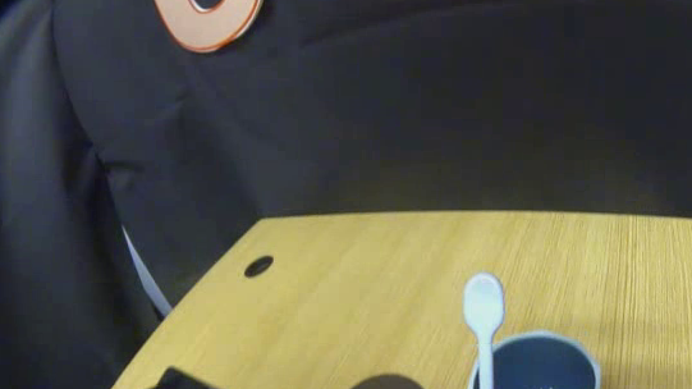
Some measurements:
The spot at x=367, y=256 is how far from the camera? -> 0.566 metres
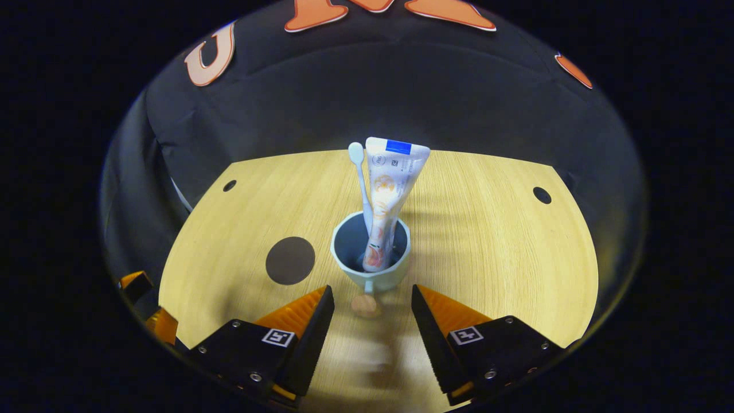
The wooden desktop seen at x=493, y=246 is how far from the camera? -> 0.232 metres
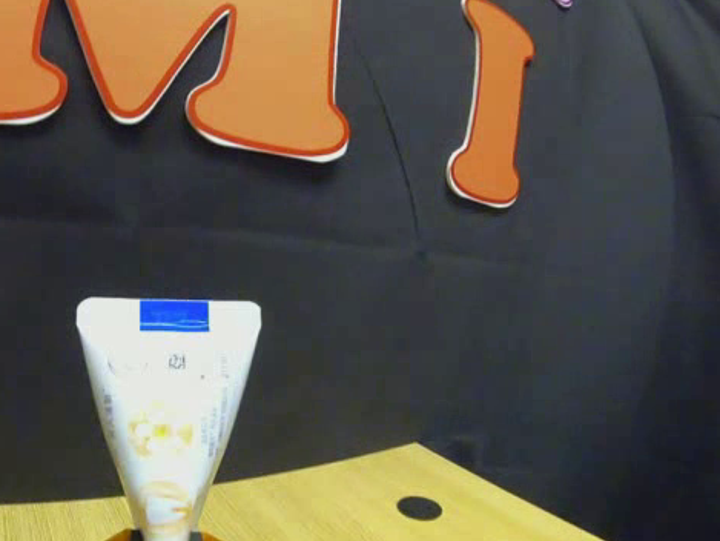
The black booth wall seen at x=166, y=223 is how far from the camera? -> 0.366 metres
